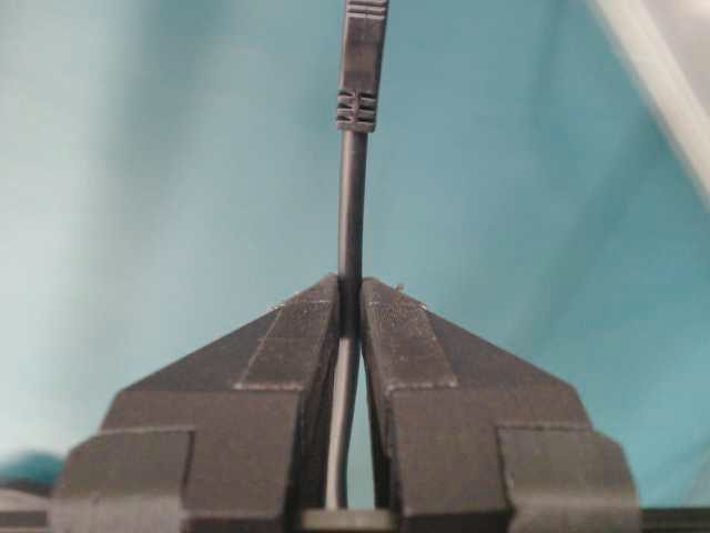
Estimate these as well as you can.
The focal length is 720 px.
Operator: What margin of depth does the surface at x=18, y=492 have over the slim black plug at pixel x=361, y=67? Answer in m. A rough figure will do. Number only.
Robot: 0.24
Operator: What's the spatial distance between the surface at x=18, y=492 and the slim black plug at pixel x=361, y=67? Answer in m. A rough figure will do. Number only.
Robot: 0.34
Operator: I want to know how far the surface at x=279, y=298 is from the camera. Answer in m. A rough figure will do. Number only.
Robot: 0.33
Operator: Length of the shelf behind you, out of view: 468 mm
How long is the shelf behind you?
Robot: The shelf behind me is 468 mm long.
Operator: farther from camera: the surface at x=350, y=199 than the surface at x=526, y=393?
Robot: Yep
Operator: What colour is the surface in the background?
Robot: The background surface is a teal blue.
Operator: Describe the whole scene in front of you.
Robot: My two dark gripper fingers are closed around a thin dark cable, with its ribbed connector end pointing towards the top of the view. Behind it is a blurry teal surface, with a pale object along the upper right.
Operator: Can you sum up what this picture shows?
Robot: It shows my gripper pinching a thin dark cable just below its connector, against a blurred teal background.
